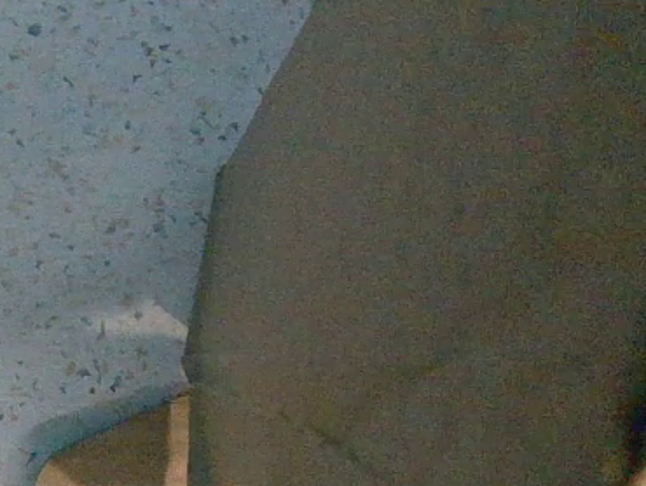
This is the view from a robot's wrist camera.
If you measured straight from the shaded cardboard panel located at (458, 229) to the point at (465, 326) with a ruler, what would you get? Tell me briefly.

Straight line: 0.9 centimetres.

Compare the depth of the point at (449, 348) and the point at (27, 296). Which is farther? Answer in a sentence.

The point at (27, 296) is deeper.

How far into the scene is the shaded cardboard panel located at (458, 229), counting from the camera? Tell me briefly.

About 6.5 centimetres from the camera.

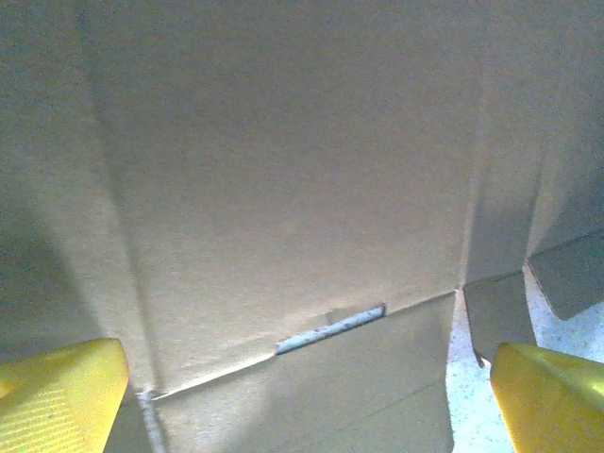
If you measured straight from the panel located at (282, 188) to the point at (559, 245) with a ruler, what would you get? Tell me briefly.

Straight line: 20.5 centimetres.

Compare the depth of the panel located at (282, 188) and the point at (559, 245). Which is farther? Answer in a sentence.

The point at (559, 245) is deeper.

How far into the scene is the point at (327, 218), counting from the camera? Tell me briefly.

About 14.8 centimetres from the camera.

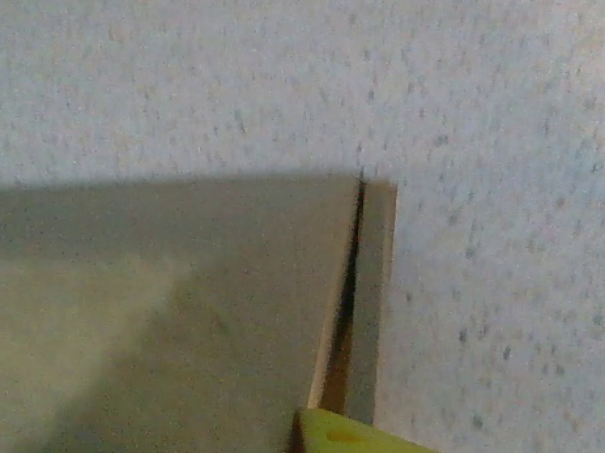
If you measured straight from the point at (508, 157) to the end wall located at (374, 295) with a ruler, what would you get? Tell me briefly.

Straight line: 11.6 centimetres.

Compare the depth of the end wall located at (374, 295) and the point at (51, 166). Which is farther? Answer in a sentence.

The point at (51, 166) is deeper.

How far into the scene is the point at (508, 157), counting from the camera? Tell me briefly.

About 23.4 centimetres from the camera.

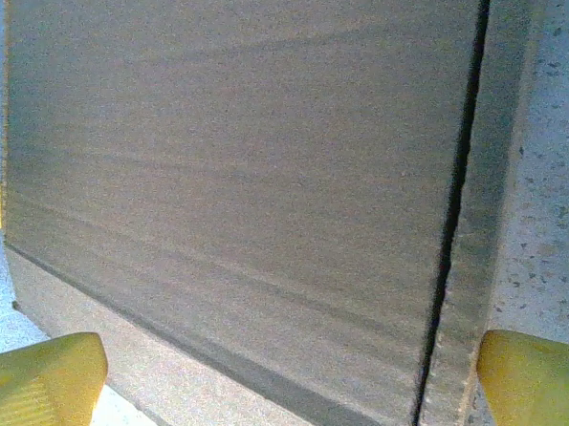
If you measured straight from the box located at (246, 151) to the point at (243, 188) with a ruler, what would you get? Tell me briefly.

Straight line: 1.4 centimetres.

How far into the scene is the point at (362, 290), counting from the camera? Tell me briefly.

About 11.2 centimetres from the camera.

